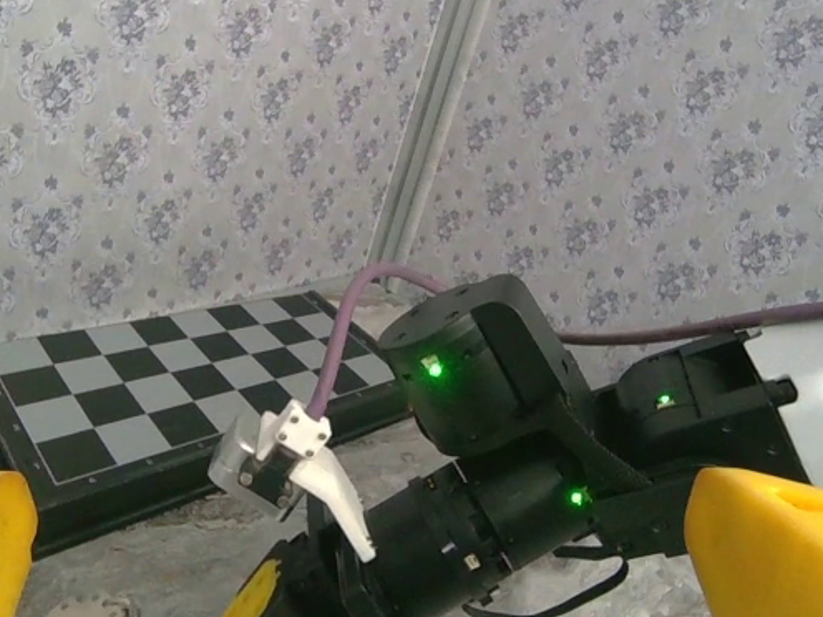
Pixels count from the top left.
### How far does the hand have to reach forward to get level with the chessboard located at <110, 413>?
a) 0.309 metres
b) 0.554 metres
a)

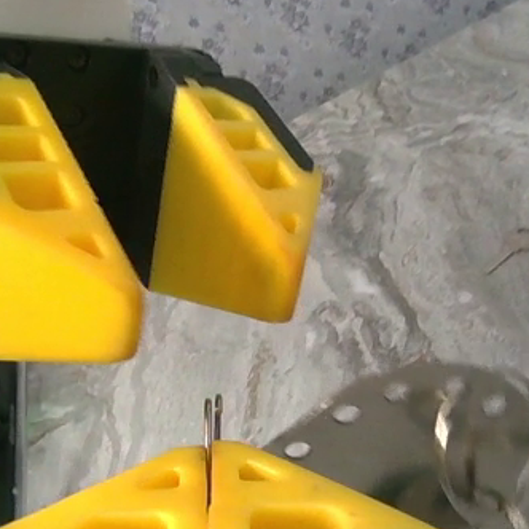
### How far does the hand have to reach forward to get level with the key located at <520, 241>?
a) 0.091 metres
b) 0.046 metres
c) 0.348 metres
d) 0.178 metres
c)

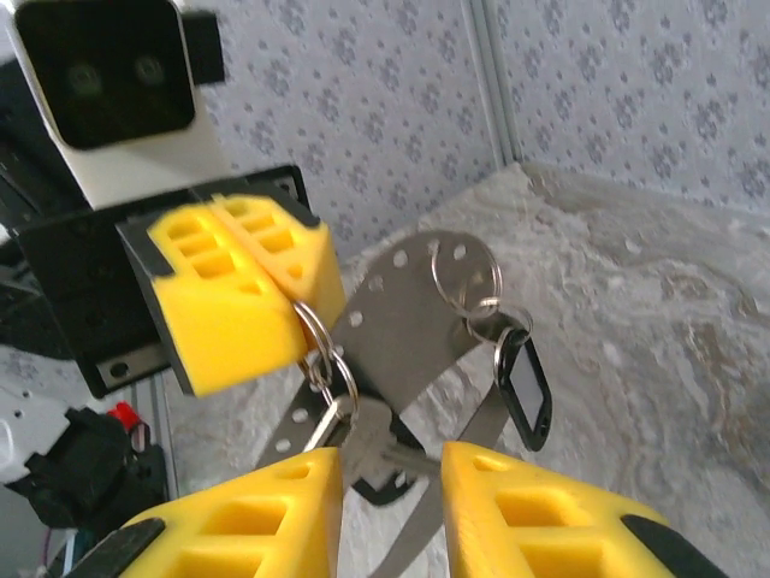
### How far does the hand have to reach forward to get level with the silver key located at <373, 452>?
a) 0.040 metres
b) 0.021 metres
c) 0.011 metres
b)

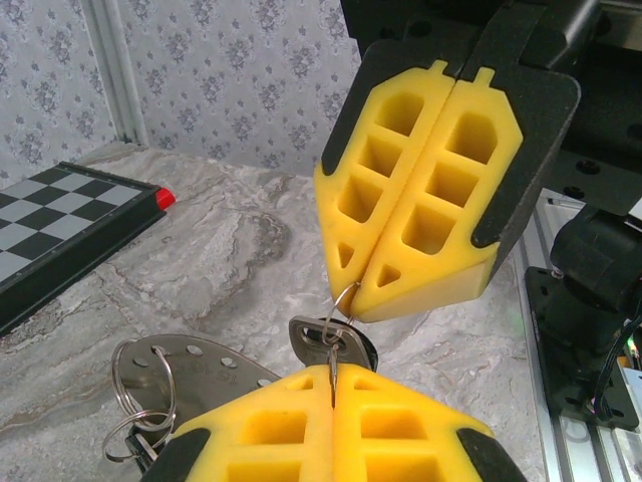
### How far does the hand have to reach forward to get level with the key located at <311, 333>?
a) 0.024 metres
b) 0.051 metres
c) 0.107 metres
a)

